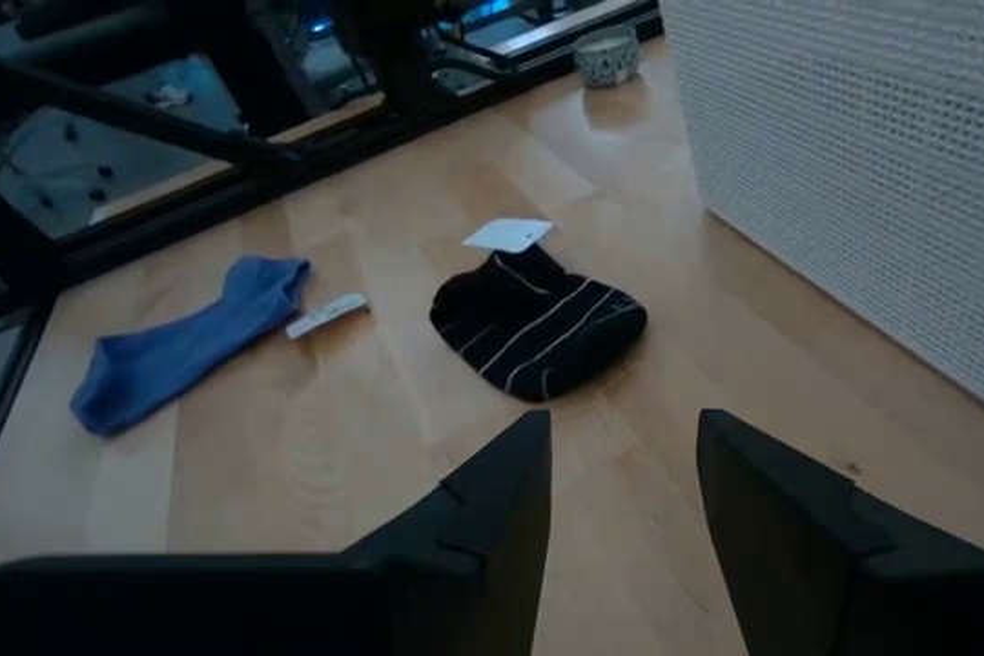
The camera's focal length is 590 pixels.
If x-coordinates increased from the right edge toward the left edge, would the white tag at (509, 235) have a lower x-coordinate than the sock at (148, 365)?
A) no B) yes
B) yes

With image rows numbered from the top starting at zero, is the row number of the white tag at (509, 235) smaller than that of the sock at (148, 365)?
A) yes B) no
A) yes

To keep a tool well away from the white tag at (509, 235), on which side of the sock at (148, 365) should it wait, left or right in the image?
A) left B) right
A) left

